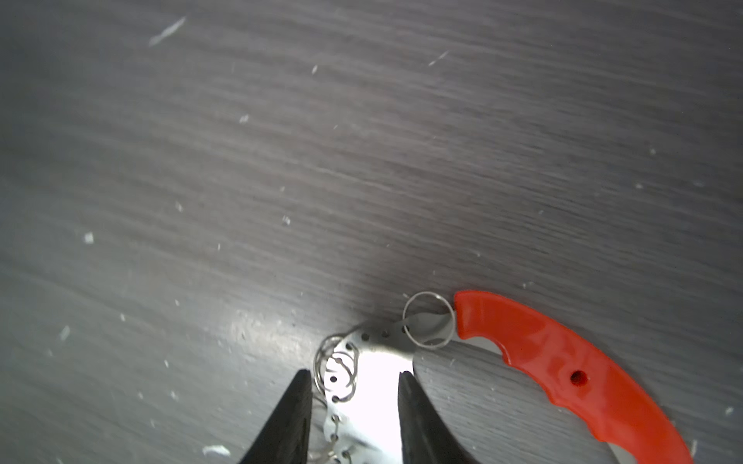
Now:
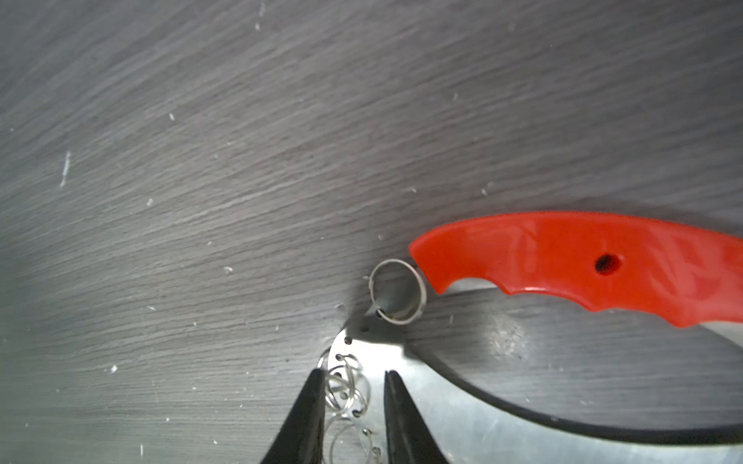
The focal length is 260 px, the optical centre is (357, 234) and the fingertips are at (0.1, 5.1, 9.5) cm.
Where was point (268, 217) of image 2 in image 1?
[351, 202]
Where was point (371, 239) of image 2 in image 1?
[426, 270]
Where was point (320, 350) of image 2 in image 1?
[330, 332]
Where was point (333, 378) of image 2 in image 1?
[333, 360]
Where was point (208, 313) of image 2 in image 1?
[239, 245]
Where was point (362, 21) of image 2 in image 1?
[508, 119]
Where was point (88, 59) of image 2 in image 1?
out of view
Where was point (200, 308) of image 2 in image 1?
[234, 236]
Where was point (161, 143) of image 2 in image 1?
[289, 81]
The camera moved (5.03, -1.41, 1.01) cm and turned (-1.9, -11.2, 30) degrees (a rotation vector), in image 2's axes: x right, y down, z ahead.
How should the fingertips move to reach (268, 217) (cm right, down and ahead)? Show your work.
In image 1: (351, 202)
Lens distortion: small
Without the rotation = (351, 202) rotated by (1.9, 11.2, -30) degrees = (382, 188)
Shift in x = 382 - 268 = 114 px
Pixels from centre = 382 - 357 = 25 px
Depth = (focal length · move right - pixels from centre · move ahead) / shift = (260 · 5.03 - 25 · 1.01) / 114 = (1307.8 - 25.25) / 114 = 1282.55 / 114 = 11.3 cm
Right of the camera = (x - centre x) · depth / focal length = (268 - 357) · 11.3 / 260 = -3.9 cm
Down from the camera = (y - centre y) · depth / focal length = (217 - 234) · 11.3 / 260 = -0.7 cm
From the fingertips = (right, down, depth) - fingertips = (-3.9, -0.7, 11.3) - (0.1, 5.1, 9.5) = (-4.0, -5.8, 1.8) cm
Between the fingers? no
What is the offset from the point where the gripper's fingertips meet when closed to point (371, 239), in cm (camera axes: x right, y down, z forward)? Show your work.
In image 1: (426, 270)
Lens distortion: small
Without the rotation = (426, 270) rotated by (1.9, 11.2, -30) degrees = (489, 208)
Shift in x = 489 - 371 = 118 px
Pixels from centre = 489 - 357 = 132 px
Depth = (focal length · move right - pixels from centre · move ahead) / shift = (260 · 5.03 - 132 · 1.01) / 118 = (1307.8 - 133.32) / 118 = 1174.48 / 118 = 10.0 cm
Right of the camera = (x - centre x) · depth / focal length = (371 - 357) · 10.0 / 260 = 0.5 cm
Down from the camera = (y - centre y) · depth / focal length = (239 - 234) · 10.0 / 260 = 0.2 cm
From the fingertips = (right, down, depth) - fingertips = (0.5, 0.2, 10.0) - (0.1, 5.1, 9.5) = (0.4, -4.9, 0.5) cm
Between the fingers? no
